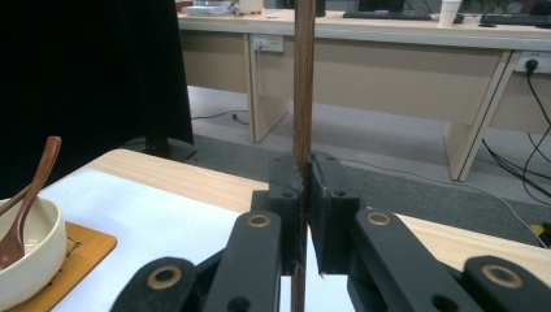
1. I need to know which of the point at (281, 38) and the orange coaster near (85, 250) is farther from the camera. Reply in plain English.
The point at (281, 38) is deeper.
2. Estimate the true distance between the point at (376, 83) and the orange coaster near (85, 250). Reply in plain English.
About 1.40 m apart.
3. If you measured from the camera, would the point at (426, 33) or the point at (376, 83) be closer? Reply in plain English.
The point at (426, 33).
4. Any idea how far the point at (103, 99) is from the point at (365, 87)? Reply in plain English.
About 1.30 m apart.
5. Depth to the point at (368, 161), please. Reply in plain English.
1.70 m, roughly.
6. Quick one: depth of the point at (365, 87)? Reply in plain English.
1.45 m from the camera.
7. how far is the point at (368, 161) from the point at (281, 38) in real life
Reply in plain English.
About 0.87 m apart.
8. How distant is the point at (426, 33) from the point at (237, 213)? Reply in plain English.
Roughly 1.24 m in a straight line.
